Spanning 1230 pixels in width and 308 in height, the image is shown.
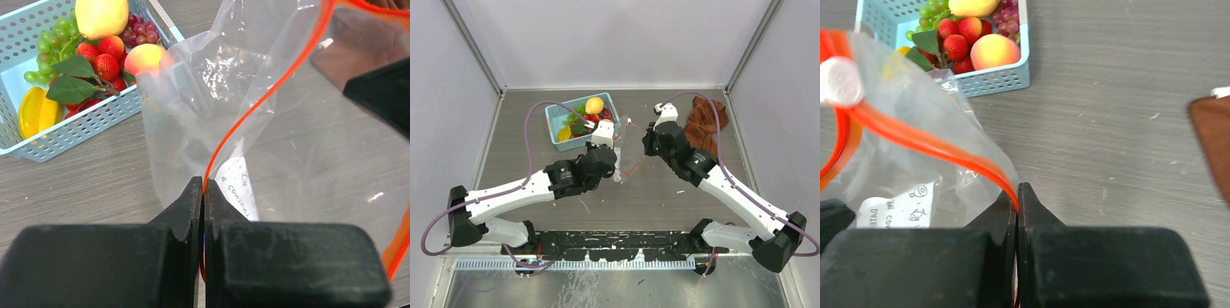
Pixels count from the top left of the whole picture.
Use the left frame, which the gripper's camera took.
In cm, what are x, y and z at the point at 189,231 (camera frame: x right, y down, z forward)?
(-0.5, 2.3, 7.4)

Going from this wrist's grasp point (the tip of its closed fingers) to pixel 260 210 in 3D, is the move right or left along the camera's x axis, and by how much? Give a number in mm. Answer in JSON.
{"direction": "right", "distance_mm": 88}

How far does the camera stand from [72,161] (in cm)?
39.4

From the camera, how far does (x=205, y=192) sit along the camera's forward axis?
119 mm

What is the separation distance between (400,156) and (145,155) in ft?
1.39

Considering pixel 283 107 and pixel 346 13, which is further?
pixel 346 13

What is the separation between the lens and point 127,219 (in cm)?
37.2

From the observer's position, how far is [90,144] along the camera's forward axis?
0.40 metres

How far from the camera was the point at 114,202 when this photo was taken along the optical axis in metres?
0.38

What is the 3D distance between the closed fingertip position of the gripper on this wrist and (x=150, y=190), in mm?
254

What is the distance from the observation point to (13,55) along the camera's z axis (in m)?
0.42

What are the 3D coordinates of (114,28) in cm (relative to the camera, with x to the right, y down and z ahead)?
(-13.9, -19.5, 38.4)

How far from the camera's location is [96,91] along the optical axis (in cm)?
37.4

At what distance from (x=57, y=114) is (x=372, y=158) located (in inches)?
20.24

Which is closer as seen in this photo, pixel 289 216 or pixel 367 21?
pixel 289 216

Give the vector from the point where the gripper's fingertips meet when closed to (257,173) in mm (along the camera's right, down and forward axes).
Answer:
(85, 13, 252)

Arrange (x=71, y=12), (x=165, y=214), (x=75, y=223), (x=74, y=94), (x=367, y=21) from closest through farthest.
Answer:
(x=165, y=214)
(x=74, y=94)
(x=75, y=223)
(x=71, y=12)
(x=367, y=21)

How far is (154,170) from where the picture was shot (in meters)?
0.40

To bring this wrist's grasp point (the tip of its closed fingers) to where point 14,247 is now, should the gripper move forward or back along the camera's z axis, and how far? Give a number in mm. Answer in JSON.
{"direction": "back", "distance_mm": 117}

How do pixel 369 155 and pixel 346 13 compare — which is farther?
pixel 346 13

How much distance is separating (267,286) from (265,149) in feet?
1.30

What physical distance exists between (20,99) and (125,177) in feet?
0.74

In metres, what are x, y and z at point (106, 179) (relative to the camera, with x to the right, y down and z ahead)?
(-0.153, 0.039, 0.388)

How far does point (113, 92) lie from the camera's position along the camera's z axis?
0.34 metres

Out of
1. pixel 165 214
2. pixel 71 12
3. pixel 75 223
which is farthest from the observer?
pixel 71 12

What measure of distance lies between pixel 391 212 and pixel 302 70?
0.28 meters

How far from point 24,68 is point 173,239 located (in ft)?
1.73
